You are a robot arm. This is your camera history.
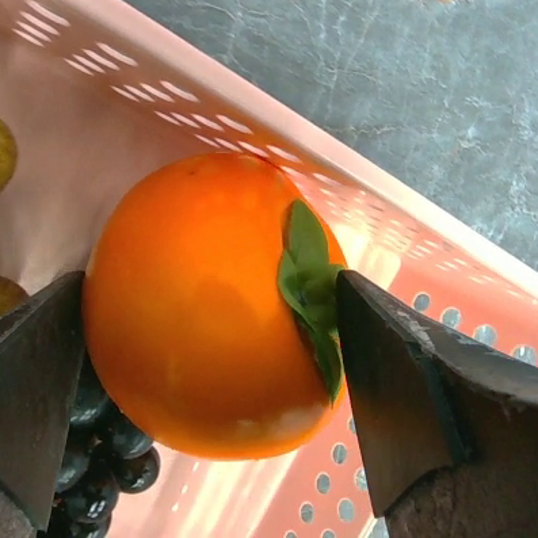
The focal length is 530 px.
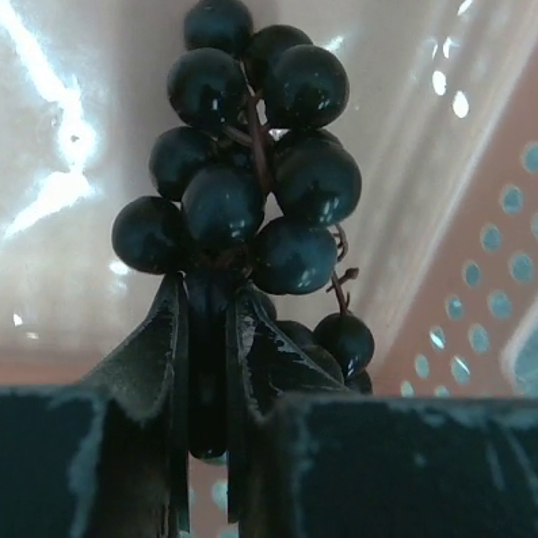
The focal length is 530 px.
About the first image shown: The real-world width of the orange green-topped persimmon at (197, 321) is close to 64 millimetres.
